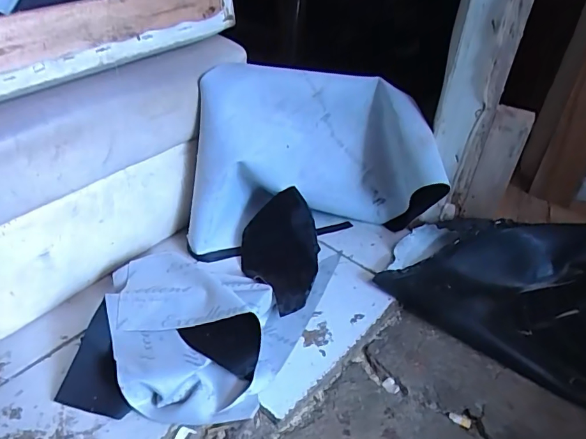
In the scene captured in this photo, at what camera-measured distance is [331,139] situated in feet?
2.600

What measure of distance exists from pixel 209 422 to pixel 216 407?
0.060 ft

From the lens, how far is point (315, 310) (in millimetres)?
691

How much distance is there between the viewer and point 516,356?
0.650 metres

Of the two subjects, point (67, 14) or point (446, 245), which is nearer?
point (67, 14)

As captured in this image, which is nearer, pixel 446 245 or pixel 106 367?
pixel 106 367

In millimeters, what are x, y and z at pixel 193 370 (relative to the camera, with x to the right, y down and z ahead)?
(-125, 190, 575)

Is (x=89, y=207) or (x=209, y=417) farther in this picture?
(x=89, y=207)

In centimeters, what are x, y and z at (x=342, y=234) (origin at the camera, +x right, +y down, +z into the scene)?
(9.1, 2.8, 84.0)

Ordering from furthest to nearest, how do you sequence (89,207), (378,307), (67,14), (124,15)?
(378,307) → (89,207) → (124,15) → (67,14)

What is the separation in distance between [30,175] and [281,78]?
1.298 ft

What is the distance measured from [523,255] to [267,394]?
0.459 metres

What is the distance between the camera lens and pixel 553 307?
69.2 centimetres

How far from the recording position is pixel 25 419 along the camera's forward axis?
54.5 centimetres

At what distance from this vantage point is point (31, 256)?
0.605 meters

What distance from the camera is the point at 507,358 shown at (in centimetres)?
64.9

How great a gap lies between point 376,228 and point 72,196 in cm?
50.8

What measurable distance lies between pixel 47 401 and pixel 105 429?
0.280 ft

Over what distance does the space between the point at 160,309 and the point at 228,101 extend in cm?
33.7

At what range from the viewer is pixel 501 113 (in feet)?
2.213

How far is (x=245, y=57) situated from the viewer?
77.5 cm

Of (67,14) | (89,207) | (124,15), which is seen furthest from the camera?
(89,207)

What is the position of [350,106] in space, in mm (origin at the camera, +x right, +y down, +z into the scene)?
(98, -192, 777)
